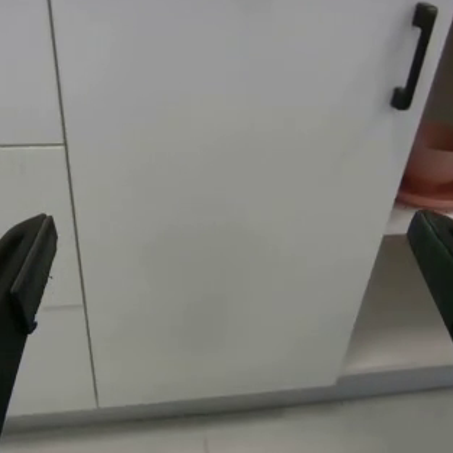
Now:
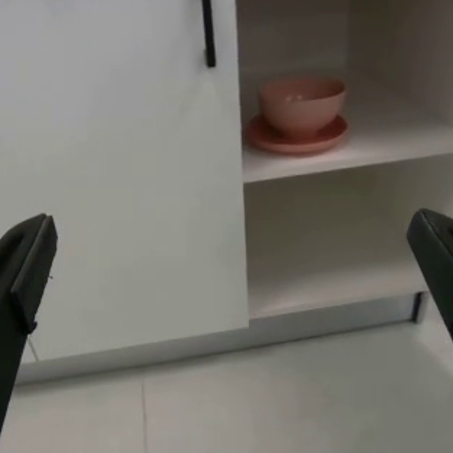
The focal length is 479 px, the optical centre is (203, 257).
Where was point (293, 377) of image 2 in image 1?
[370, 439]
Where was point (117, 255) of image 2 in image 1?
[226, 302]
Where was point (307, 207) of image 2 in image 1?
hidden
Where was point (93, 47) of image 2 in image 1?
[276, 69]
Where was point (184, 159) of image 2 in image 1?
[332, 207]
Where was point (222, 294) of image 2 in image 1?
[320, 350]
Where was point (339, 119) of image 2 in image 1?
out of view
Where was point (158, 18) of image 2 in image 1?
[358, 46]
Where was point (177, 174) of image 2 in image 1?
[319, 221]
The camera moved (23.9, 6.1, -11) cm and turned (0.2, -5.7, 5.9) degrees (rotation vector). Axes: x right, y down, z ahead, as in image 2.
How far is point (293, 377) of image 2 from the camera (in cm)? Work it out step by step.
Match in image 1: (370, 439)
Lens distortion: small
Without the rotation = (370, 439) rotated by (-0.2, 5.7, -5.9) degrees = (445, 427)
Shift in x = 445 - 293 = 152 px
Pixels from centre = 445 - 203 = 242 px
Depth = (focal length * move right - pixels from centre * move ahead) / shift = (479 * 23.9 - 242 * (-11)) / 152 = (11448.1 - (-2662)) / 152 = 14110.1 / 152 = 92.8 cm
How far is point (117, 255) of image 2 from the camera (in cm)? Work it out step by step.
Match in image 1: (226, 302)
Lens distortion: small
Without the rotation = (226, 302) rotated by (-0.2, 5.7, -5.9) degrees = (279, 299)
Shift in x = 279 - 117 = 162 px
Pixels from centre = 279 - 203 = 76 px
Depth = (focal length * move right - pixels from centre * move ahead) / shift = (479 * 23.9 - 76 * (-11)) / 162 = (11448.1 - (-836)) / 162 = 12284.1 / 162 = 75.8 cm
